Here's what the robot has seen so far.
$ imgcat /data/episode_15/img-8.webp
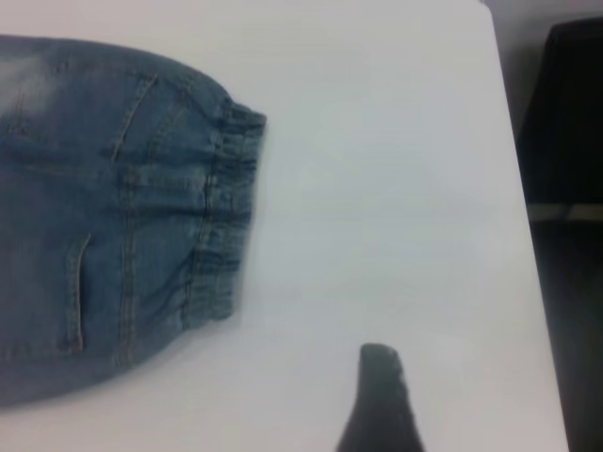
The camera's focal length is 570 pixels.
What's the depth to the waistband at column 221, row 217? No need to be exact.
526 mm
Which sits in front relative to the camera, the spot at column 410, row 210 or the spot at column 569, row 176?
the spot at column 410, row 210
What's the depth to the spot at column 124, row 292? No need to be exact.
490 mm
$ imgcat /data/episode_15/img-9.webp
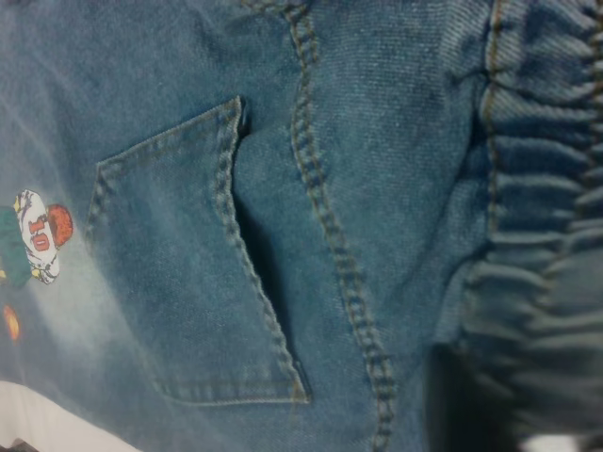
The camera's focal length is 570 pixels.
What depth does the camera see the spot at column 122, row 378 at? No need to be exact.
310 mm
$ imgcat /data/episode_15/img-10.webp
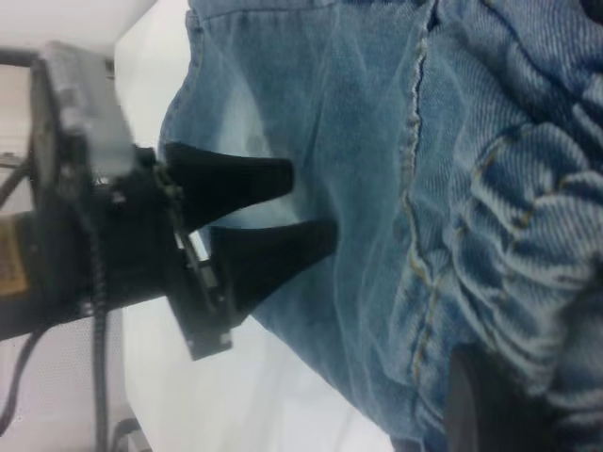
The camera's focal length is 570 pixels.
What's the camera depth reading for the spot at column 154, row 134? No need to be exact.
722 mm
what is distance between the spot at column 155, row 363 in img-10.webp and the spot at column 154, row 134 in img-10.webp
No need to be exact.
309 mm
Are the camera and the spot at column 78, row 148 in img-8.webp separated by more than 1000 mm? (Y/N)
N
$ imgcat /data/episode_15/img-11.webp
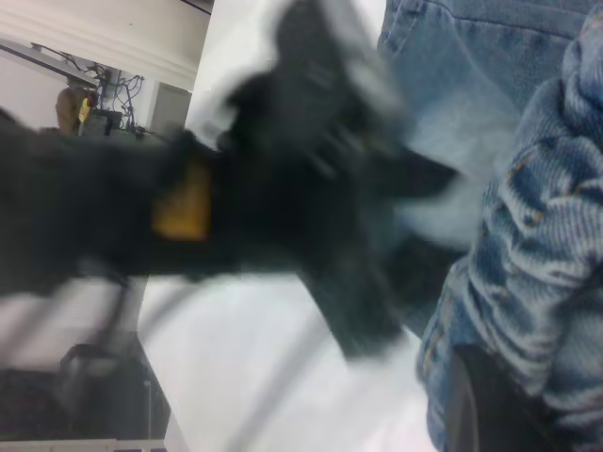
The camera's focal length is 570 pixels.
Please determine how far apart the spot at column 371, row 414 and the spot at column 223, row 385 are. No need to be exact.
265 mm
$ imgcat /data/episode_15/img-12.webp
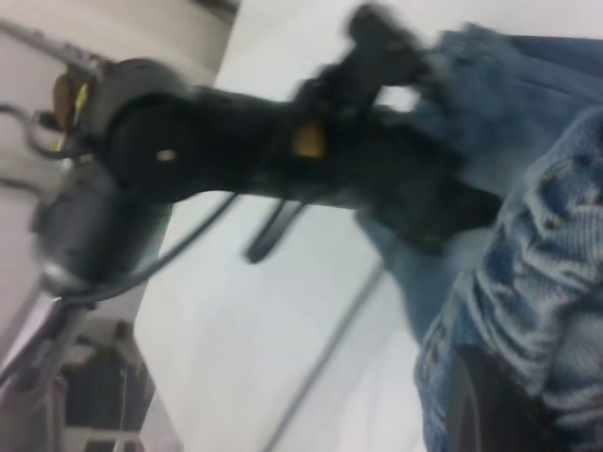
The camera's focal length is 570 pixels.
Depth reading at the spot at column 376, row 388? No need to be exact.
470 mm
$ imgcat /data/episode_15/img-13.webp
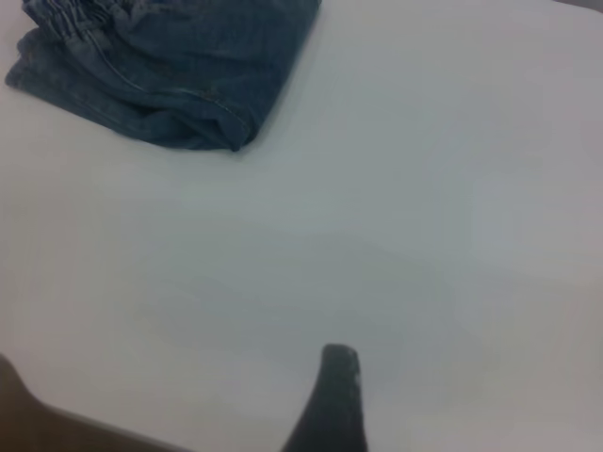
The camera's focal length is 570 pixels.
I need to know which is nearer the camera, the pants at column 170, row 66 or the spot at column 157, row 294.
the spot at column 157, row 294
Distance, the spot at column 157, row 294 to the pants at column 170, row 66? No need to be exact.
228 mm
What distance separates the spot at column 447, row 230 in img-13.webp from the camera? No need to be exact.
495 mm
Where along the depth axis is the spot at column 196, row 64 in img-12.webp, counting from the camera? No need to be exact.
954 mm
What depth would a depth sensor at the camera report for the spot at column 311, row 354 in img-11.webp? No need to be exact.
515 mm
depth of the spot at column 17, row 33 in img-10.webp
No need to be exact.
822 mm
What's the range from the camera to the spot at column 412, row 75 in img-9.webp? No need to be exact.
141 mm
